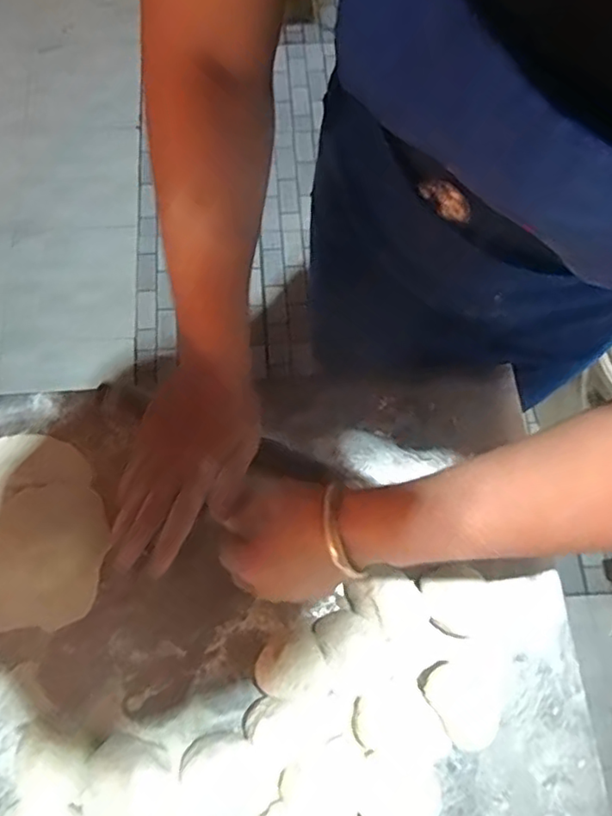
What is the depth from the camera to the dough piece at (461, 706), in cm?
41.5
